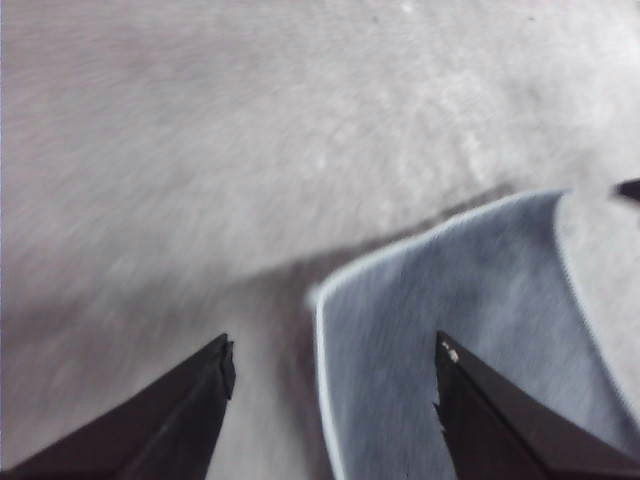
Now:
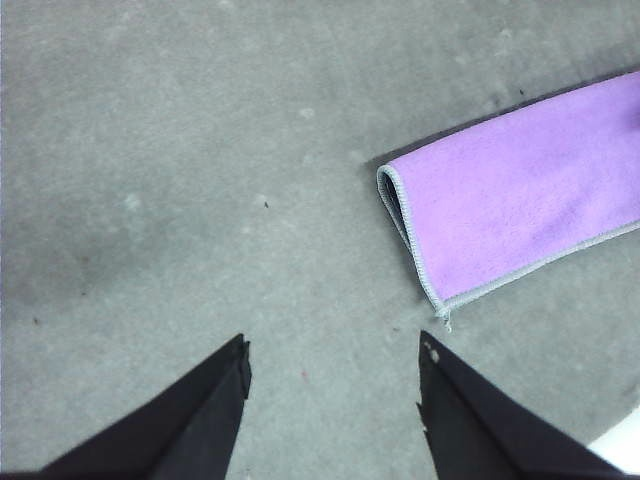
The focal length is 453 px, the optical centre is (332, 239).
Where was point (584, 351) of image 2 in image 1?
out of view
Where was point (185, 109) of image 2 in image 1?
out of view
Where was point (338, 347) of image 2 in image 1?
out of view
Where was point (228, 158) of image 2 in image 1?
out of view
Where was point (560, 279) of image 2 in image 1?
out of view
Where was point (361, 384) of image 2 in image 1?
out of view
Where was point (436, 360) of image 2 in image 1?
on the gripper
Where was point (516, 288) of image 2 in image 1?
out of view
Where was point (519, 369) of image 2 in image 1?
out of view
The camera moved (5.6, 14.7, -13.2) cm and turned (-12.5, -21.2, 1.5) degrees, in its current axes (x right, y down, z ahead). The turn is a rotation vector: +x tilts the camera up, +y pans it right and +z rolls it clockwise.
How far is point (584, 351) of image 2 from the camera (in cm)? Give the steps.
Match in image 1: out of view, so can't triangulate
Estimated depth ≈ 35.1 cm
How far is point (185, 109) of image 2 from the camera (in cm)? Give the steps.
Match in image 1: out of view, so can't triangulate
Estimated depth ≈ 29.7 cm
